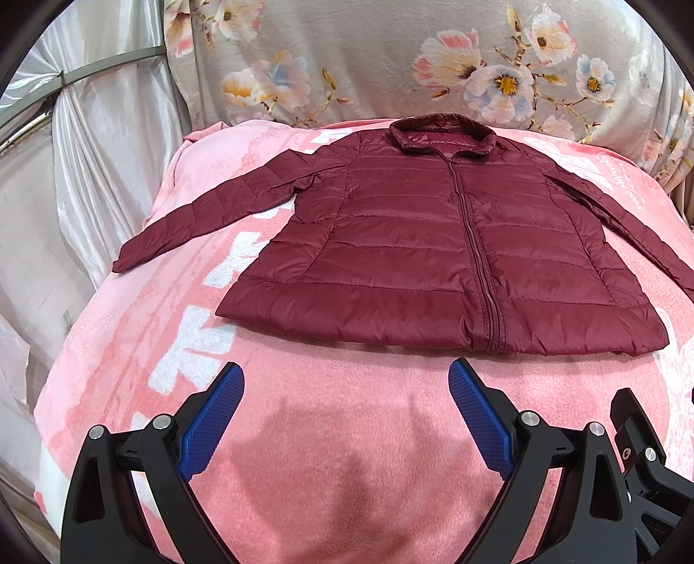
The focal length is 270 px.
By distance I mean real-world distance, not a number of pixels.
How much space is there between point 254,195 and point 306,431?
15.73 inches

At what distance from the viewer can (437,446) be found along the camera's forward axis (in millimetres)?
164

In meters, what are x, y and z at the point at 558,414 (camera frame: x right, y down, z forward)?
(0.173, 0.102, 0.153)

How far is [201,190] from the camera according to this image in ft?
1.620

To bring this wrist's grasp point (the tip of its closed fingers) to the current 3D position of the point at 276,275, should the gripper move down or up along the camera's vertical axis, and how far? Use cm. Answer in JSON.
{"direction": "up", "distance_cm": 5.1}

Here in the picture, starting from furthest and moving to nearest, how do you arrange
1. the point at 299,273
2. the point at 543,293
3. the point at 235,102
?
the point at 235,102 → the point at 299,273 → the point at 543,293

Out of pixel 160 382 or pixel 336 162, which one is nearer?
pixel 160 382

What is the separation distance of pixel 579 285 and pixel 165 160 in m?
0.887

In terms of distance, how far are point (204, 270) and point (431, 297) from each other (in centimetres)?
29.4

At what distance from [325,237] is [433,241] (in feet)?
0.415

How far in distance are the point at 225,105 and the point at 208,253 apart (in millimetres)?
580

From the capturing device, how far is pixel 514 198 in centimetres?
33.8

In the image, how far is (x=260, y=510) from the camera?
0.142 metres

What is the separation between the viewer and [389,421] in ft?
0.599

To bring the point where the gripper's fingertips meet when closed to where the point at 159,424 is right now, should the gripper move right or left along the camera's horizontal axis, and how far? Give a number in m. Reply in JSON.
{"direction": "left", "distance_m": 0.060}

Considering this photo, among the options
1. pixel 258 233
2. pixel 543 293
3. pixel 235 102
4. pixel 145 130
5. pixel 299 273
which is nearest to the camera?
pixel 543 293

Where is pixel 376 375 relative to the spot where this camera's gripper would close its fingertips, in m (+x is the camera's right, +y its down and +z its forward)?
(0.023, 0.034, 0.079)

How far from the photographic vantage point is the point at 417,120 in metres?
0.490

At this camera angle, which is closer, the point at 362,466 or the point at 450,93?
the point at 362,466

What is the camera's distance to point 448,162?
448 millimetres

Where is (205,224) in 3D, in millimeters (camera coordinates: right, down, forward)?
(-245, -114, 407)

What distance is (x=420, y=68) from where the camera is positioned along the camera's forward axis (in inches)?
18.39

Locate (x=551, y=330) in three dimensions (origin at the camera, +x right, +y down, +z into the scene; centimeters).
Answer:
(16.8, 3.3, 17.4)

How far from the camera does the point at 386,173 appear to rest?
42.5cm

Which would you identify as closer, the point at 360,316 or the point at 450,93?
the point at 360,316

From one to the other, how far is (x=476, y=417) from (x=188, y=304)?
12.75 inches

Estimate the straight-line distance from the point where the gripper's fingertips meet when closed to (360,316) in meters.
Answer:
0.085
